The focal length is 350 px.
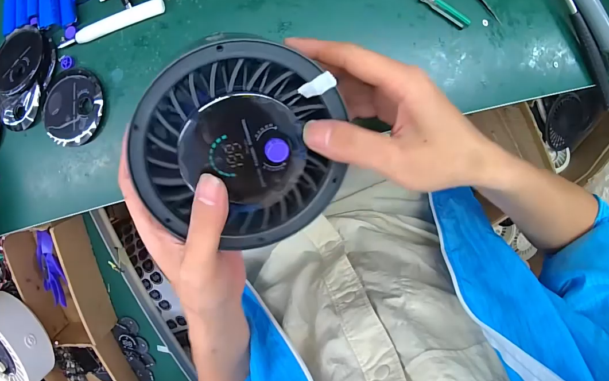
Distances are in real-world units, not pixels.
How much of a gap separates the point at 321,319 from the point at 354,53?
0.795 ft

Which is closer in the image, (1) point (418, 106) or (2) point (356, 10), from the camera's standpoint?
(1) point (418, 106)

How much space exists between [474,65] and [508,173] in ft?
0.42

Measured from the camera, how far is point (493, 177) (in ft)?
0.76

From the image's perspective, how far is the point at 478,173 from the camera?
0.735 ft

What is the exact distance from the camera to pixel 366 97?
0.27m

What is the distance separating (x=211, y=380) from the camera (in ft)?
0.95

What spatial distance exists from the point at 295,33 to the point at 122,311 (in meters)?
0.42

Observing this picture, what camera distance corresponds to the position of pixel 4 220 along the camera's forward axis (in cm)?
31.1

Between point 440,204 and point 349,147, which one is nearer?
point 349,147

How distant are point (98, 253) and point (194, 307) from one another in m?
0.26

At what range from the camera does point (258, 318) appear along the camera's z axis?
0.36 metres

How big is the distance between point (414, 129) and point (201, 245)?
154 mm

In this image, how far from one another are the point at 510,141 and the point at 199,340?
667 mm

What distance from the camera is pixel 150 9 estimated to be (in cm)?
26.9

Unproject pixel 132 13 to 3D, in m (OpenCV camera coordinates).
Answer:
(-0.156, -0.165, 0.268)

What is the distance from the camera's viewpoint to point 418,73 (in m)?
0.20

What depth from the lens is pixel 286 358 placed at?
292 millimetres

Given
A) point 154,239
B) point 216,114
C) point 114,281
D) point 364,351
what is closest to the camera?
point 216,114

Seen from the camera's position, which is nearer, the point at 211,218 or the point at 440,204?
the point at 211,218

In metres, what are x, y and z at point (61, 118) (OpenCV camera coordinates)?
(-0.238, -0.070, 0.281)

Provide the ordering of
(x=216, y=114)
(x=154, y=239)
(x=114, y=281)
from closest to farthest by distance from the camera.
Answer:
(x=216, y=114)
(x=154, y=239)
(x=114, y=281)

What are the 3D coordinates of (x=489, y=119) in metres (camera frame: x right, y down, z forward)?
(0.394, -0.145, 0.661)
